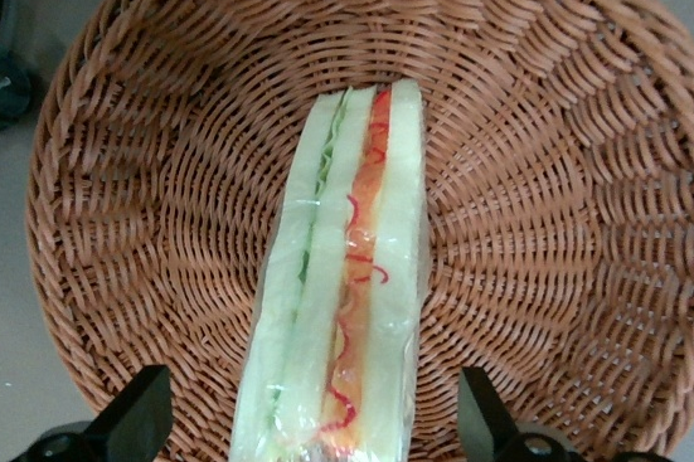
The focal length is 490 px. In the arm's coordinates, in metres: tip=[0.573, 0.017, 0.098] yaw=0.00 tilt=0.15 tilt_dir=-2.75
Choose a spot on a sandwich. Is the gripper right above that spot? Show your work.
Sandwich: pixel (339, 312)
Spot straight below the gripper: (318, 373)
Offset right in the picture ≈ 0.008 m
Offset up in the picture ≈ 0.024 m
Picture right, in the arm's axes = (cos(yaw), sin(yaw)) = (cos(0.00), sin(0.00)) = (1.000, 0.000)
Picture up, in the arm's axes = (-sin(yaw), cos(yaw)) = (0.000, 1.000)
Move = offset right × picture right + offset up × picture up = 0.008 × (1.000, 0.000) + 0.024 × (0.000, 1.000) = (0.008, 0.024) m
Target = tip + move = (0.573, 0.017) + (0.008, 0.024) = (0.581, 0.041) m
Distance to move = √(0.008² + 0.024²) = 0.025 m
Lined up (within 0.02 m)? 0.025 ≥ 0.02, so no
